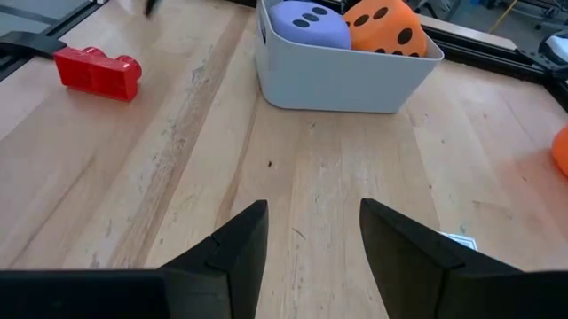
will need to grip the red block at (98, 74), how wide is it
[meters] 0.041 m
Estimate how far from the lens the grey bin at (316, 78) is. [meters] 0.288 m
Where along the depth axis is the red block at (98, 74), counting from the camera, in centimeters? 25.7 cm
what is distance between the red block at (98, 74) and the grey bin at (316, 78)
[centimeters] 20.3 cm
